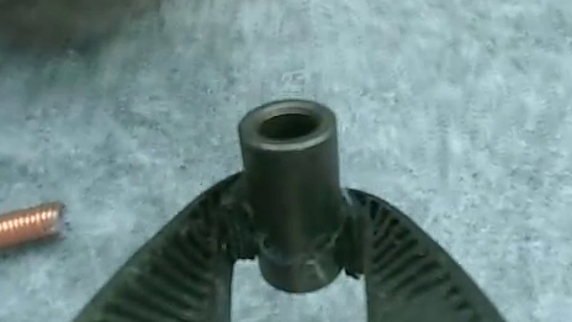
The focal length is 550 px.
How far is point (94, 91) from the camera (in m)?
0.170
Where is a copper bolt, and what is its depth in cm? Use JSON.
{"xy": [28, 225], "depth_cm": 15.8}
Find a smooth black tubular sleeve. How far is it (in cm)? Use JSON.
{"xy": [294, 212], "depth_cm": 10.4}
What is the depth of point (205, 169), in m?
0.166
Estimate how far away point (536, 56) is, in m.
0.172
